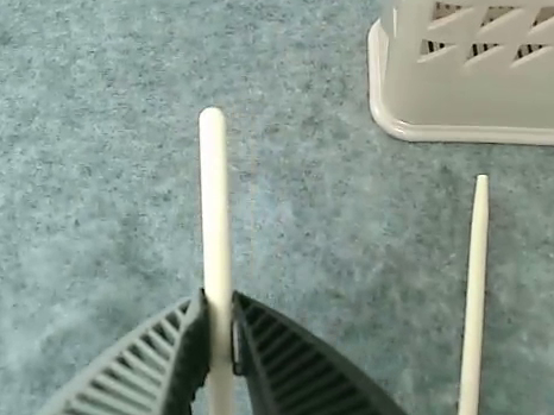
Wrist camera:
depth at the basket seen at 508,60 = 7.3 inches
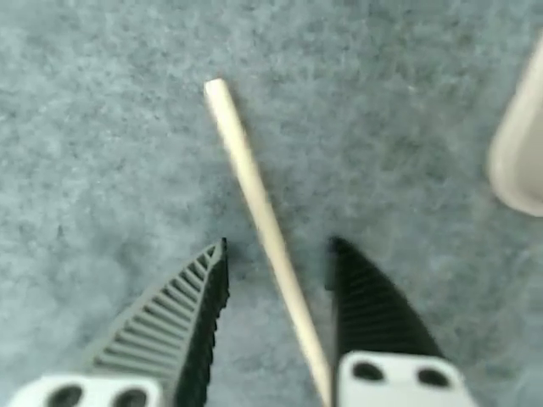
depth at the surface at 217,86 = 4.3 inches
